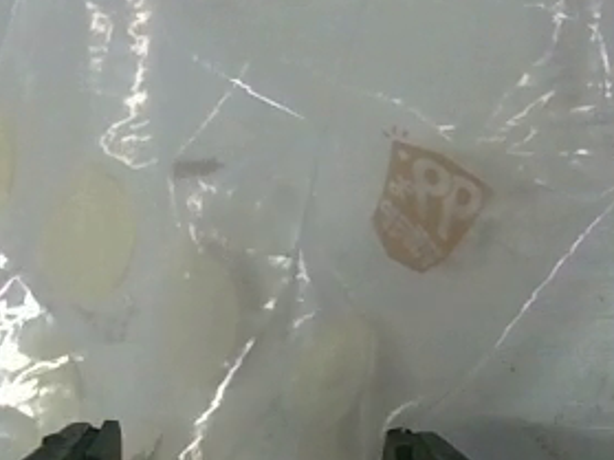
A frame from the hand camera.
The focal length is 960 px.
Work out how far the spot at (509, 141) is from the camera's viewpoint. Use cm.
15.6 cm from the camera.
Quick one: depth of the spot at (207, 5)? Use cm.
That's 18.7 cm.
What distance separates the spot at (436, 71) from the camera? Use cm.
Roughly 16.3 cm from the viewpoint.
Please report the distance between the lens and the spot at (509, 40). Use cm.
About 15.6 cm from the camera.
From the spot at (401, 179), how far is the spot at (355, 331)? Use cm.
About 2.8 cm.
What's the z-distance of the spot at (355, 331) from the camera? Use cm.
Around 17.0 cm.
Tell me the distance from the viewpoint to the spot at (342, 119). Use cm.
Close to 17.2 cm.
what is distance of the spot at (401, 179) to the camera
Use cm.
The camera is 16.6 cm from the spot at (401, 179).
